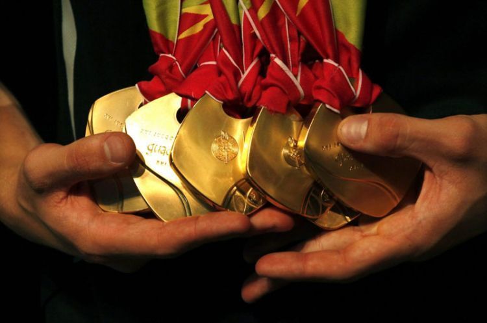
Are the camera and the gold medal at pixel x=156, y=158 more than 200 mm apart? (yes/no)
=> Yes
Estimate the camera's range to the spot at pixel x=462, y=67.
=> Measured from the camera, the spot at pixel x=462, y=67 is 390 mm away.
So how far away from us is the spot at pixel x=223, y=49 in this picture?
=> The camera sees the spot at pixel x=223, y=49 at a depth of 379 mm.
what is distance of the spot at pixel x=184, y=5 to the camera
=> The estimated depth of the spot at pixel x=184, y=5 from the camera is 391 mm.
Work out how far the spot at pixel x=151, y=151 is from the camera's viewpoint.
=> By my estimate, the spot at pixel x=151, y=151 is 373 mm from the camera.
